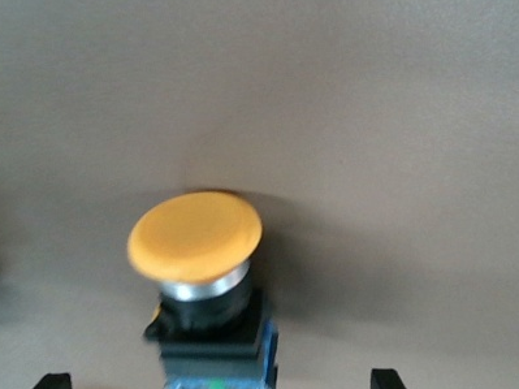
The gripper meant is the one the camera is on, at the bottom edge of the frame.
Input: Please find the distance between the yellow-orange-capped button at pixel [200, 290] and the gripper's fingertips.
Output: 4.0 cm
